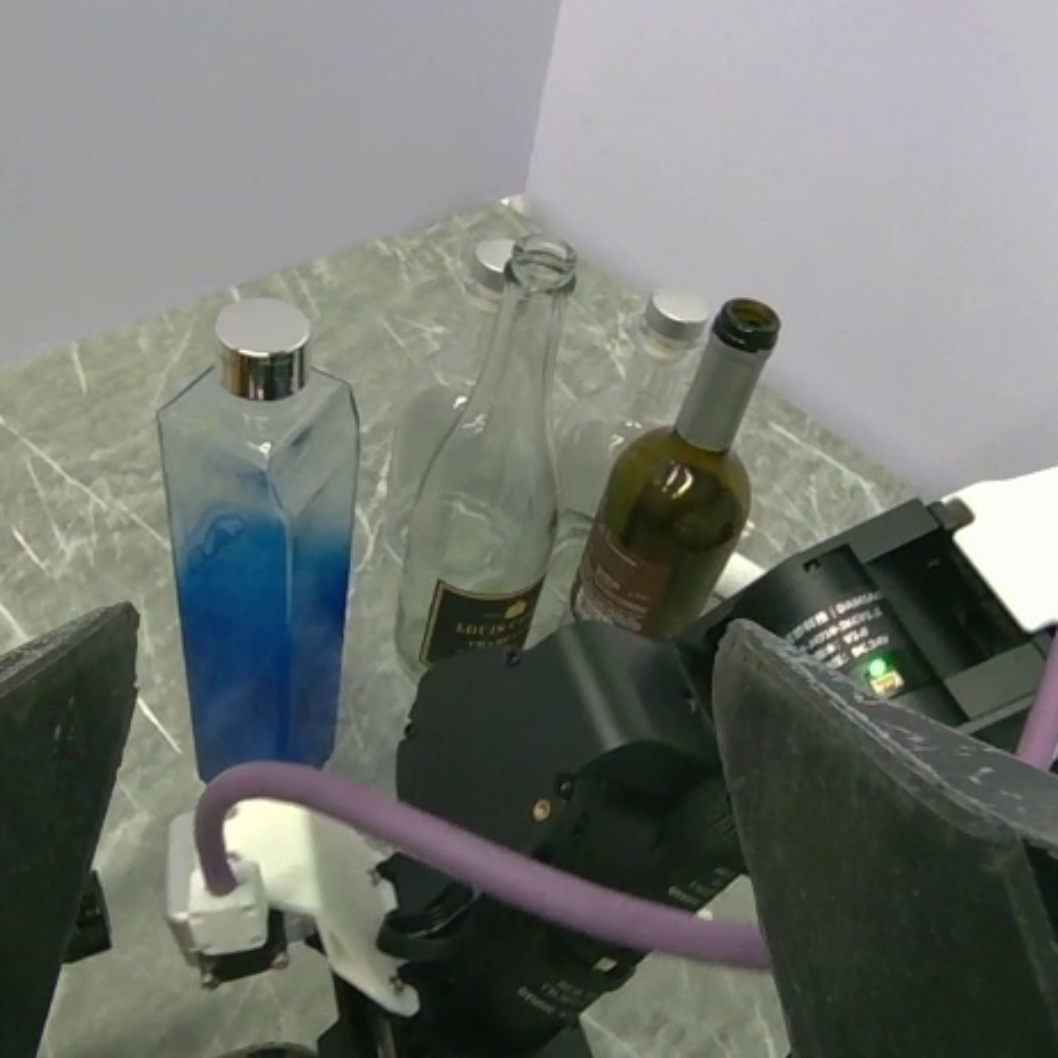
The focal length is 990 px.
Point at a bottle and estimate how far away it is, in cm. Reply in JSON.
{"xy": [262, 422], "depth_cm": 35.5}
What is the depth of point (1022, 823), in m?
0.074
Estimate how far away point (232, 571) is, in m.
0.399
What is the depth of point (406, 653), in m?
0.608
